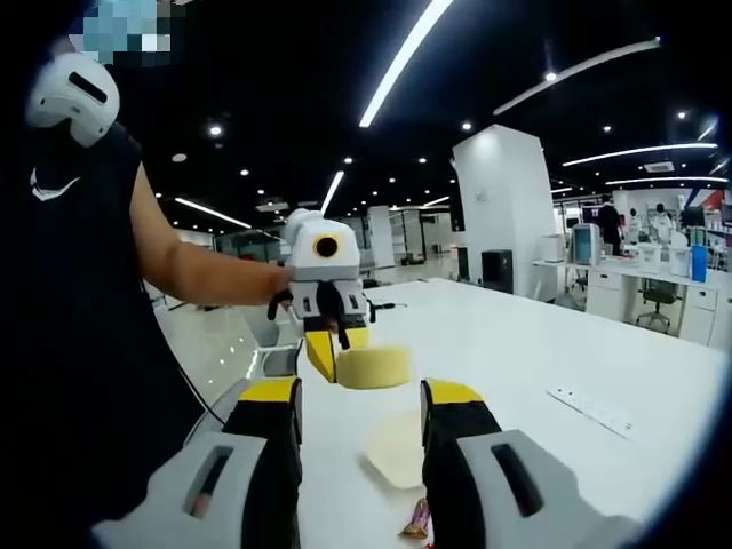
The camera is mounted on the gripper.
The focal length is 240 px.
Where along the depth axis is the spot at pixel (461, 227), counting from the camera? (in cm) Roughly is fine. 372cm.
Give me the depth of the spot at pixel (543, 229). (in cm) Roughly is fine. 257cm.
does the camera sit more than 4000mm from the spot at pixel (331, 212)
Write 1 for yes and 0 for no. 1
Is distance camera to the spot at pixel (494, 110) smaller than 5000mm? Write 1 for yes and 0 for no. 1
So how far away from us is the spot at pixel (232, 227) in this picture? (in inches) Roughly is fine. 196in.
